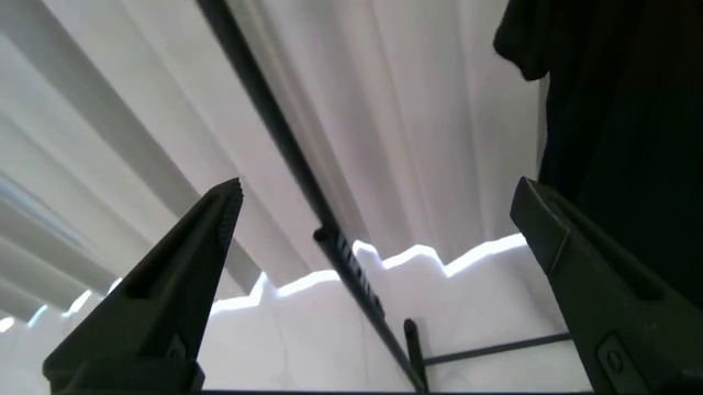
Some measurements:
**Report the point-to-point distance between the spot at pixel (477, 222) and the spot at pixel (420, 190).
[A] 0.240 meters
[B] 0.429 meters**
[A] 0.240 meters

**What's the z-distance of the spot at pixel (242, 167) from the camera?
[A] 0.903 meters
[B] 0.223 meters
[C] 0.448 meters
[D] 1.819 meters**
[A] 0.903 meters

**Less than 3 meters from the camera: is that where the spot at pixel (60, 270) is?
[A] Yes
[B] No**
[A] Yes

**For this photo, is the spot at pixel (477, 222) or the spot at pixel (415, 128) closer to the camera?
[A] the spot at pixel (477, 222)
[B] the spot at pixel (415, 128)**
[B] the spot at pixel (415, 128)

